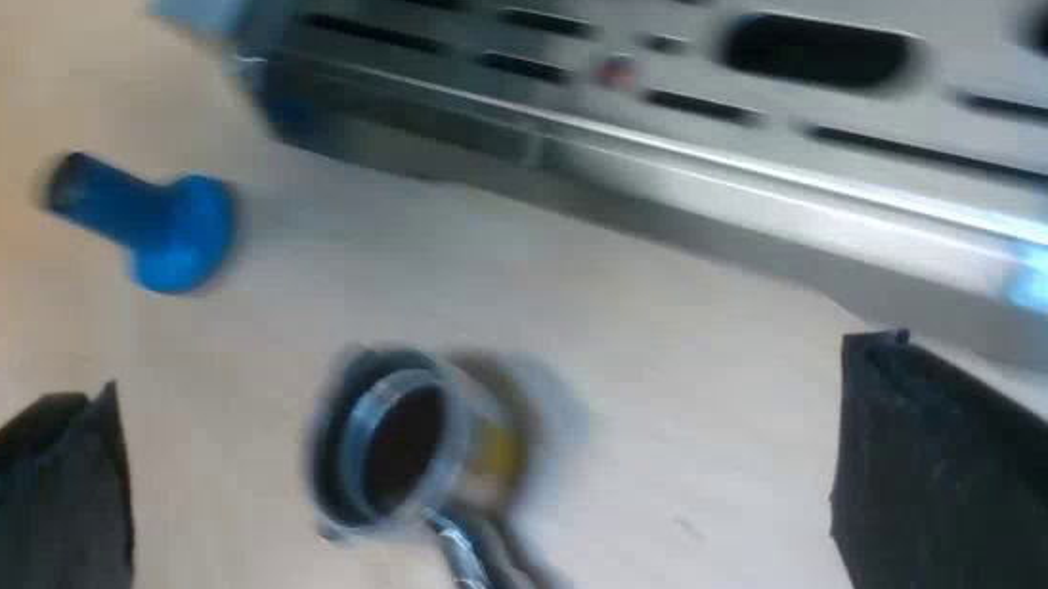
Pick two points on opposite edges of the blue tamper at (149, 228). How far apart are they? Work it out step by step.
True size ≈ 7.5 cm
Opposite edges: (46, 210), (236, 244)
Apparent size = √((236 - 46)² + (244 - 210)²) = 193 px
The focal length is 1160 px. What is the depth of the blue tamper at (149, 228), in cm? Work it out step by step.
Distance = focal length · true size / apparent size = 1160 · 7.5 / 193 = 45.1 cm
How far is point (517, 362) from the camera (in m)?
0.39
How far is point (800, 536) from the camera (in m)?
0.32
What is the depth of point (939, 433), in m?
0.09
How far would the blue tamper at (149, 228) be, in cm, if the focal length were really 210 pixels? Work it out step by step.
Distance = focal length · true size / apparent size = 210 · 7.5 / 193 = 8.2 cm
